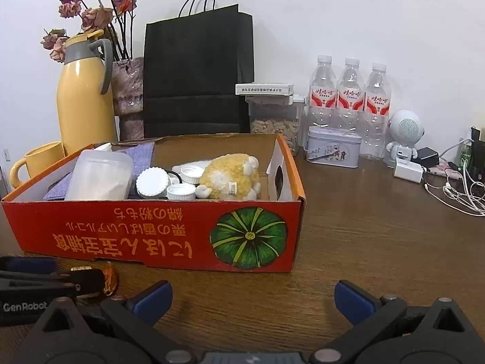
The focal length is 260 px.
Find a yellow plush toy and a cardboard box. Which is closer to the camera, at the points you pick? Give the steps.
Yellow plush toy: pixel (231, 177), depth ~ 24.4 cm
Cardboard box: pixel (199, 234), depth ~ 19.1 cm
Depths: 19.1 < 24.4
Answer: cardboard box
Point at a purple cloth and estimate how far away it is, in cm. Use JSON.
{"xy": [142, 154], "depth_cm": 28.6}
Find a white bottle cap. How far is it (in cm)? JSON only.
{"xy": [151, 184], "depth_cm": 25.0}
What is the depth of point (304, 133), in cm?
51.0
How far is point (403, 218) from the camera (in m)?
0.300
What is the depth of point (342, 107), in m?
0.485
